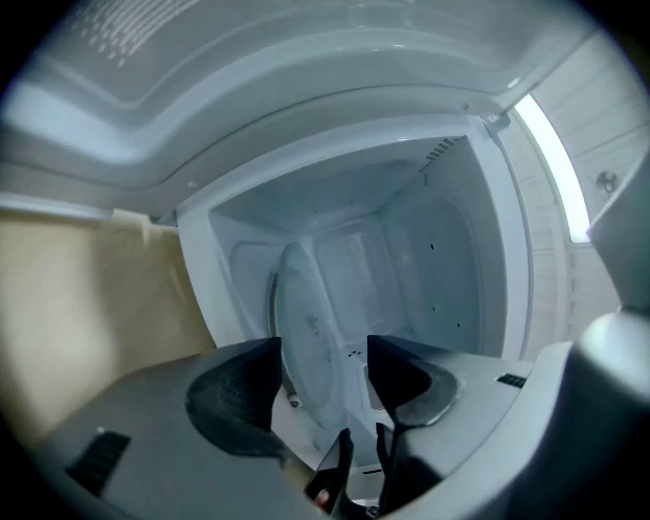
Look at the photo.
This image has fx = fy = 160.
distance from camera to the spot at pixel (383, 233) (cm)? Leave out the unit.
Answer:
33.4
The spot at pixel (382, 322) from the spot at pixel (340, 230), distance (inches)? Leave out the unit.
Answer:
9.2
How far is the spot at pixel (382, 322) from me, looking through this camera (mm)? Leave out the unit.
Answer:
341
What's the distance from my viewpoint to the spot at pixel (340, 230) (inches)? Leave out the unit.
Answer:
13.5
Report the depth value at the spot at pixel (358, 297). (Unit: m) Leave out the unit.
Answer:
0.348
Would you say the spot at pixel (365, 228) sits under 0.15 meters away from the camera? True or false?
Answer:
false
